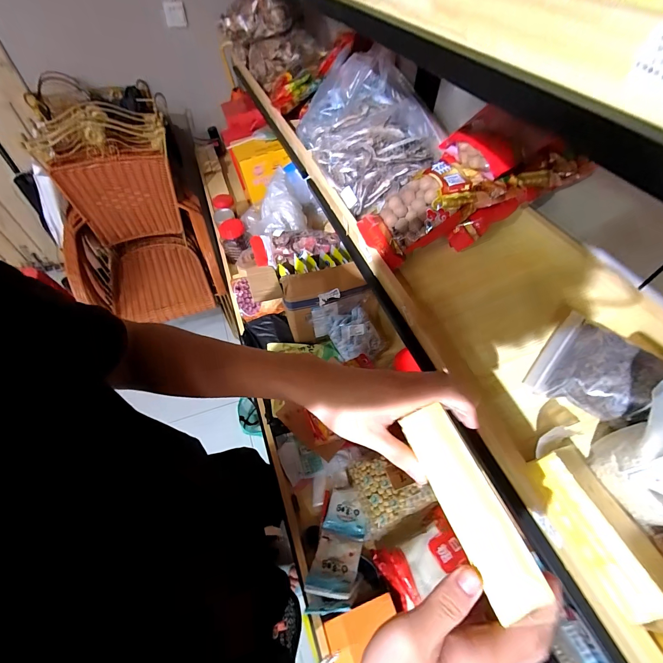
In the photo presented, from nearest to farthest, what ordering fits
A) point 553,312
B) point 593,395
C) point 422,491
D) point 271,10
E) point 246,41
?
1. point 593,395
2. point 553,312
3. point 422,491
4. point 271,10
5. point 246,41

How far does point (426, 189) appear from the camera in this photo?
59.4 cm

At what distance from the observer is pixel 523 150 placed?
0.536m

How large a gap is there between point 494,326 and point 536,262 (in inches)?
6.23

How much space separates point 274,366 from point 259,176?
114.4cm

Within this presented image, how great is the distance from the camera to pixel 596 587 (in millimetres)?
327

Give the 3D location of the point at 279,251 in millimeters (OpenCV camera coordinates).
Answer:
(-161, -249, 986)

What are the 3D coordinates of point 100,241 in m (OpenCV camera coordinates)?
(-1.063, -0.415, 1.453)

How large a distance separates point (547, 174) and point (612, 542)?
0.558m

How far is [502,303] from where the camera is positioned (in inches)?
22.17

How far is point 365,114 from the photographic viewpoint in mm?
789

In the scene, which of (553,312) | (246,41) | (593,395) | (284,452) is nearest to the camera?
(593,395)

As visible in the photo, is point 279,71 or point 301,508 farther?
point 279,71

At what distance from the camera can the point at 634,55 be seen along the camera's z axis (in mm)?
207

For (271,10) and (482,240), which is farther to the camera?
(271,10)

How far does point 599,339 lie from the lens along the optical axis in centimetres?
43.2

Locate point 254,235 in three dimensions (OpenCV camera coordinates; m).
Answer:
(-0.275, -0.345, 1.135)

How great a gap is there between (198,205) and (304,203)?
1.614ft

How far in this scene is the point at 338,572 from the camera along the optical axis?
62.4 cm

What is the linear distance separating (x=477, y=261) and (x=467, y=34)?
1.204 feet

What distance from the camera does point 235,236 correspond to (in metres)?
1.177

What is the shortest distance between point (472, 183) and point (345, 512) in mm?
717
